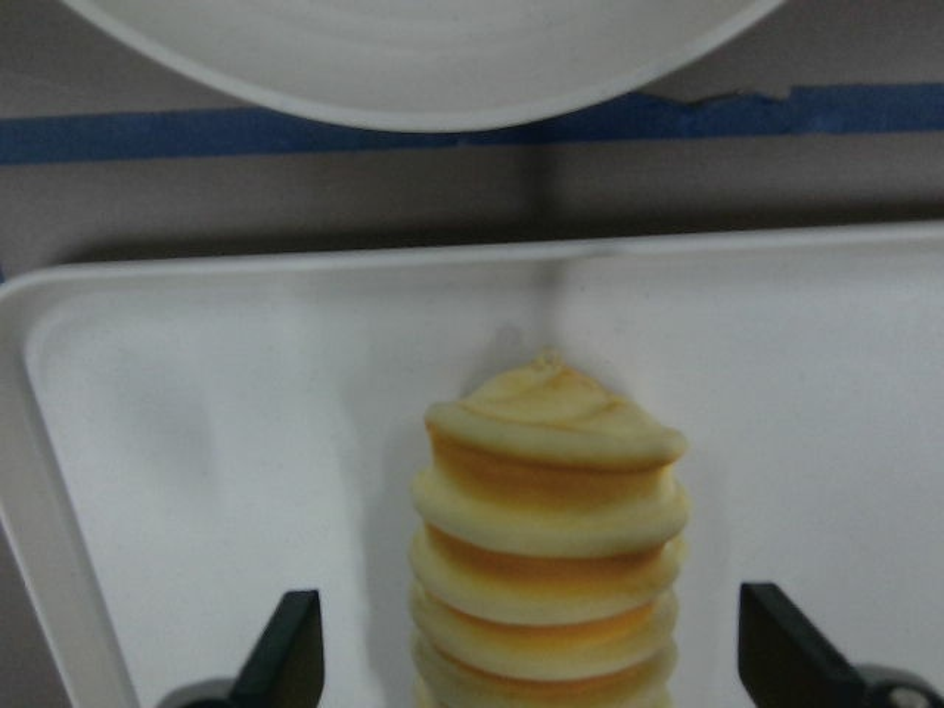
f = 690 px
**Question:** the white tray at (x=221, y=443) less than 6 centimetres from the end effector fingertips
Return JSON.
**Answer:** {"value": false}

